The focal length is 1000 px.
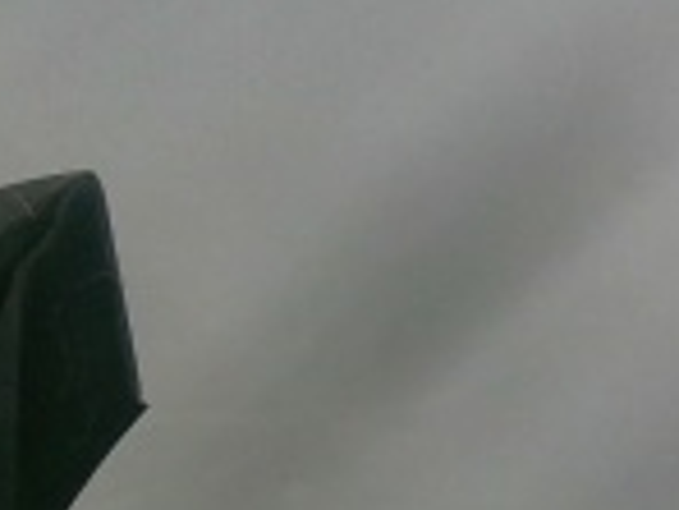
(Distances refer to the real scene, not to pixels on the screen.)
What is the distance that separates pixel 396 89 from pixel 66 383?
8.8cm

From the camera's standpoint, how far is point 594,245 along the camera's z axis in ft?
0.530

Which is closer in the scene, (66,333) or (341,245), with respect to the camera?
(66,333)

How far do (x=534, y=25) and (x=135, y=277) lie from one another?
0.075m

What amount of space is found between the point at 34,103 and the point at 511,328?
81 mm

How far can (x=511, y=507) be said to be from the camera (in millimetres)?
173

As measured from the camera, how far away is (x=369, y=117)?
161 mm

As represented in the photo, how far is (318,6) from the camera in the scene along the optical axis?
0.158m

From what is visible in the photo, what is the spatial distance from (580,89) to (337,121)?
0.039 metres

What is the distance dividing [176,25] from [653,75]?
0.074m

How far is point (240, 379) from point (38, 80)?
55 mm

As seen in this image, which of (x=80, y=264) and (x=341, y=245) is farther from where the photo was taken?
(x=341, y=245)

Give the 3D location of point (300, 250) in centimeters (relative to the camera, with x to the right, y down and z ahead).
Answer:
(-0.5, -0.1, 16.7)

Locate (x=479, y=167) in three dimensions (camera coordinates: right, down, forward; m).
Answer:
(0.023, -0.014, 0.161)

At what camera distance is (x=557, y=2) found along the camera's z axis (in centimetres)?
15.4

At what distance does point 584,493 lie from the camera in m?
0.171

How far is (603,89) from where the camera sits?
0.156 m

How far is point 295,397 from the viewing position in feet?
0.564

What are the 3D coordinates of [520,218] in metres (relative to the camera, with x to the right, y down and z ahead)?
(0.030, -0.006, 0.162)

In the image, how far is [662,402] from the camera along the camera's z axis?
0.546ft

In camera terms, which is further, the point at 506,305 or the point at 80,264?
the point at 506,305
